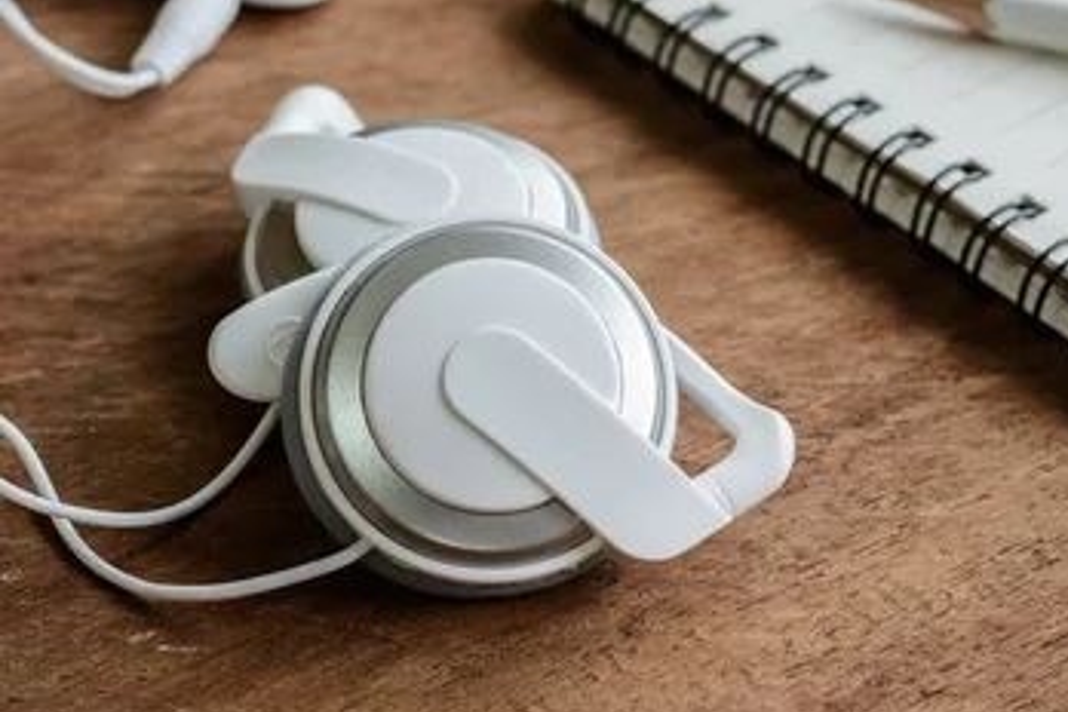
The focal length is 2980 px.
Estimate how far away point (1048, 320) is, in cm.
39.1
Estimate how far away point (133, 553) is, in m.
0.372
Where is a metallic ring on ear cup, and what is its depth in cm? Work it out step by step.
Location: (406, 501)
Edges: (345, 538), (593, 250)
Size in the image = √((593 - 345)² + (538 - 250)²) = 380 px
True size ≈ 4.6 cm
Depth = focal length · true size / size in the image = 2980 · 4.6 / 380 = 36.1 cm
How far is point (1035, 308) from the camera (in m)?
0.392
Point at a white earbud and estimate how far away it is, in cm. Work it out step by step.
Location: (492, 406)
Edges: (216, 339), (787, 474)
Size in the image = √((787 - 216)² + (474 - 339)²) = 587 px
True size ≈ 7.0 cm
Depth = focal length · true size / size in the image = 2980 · 7.0 / 587 = 35.5 cm
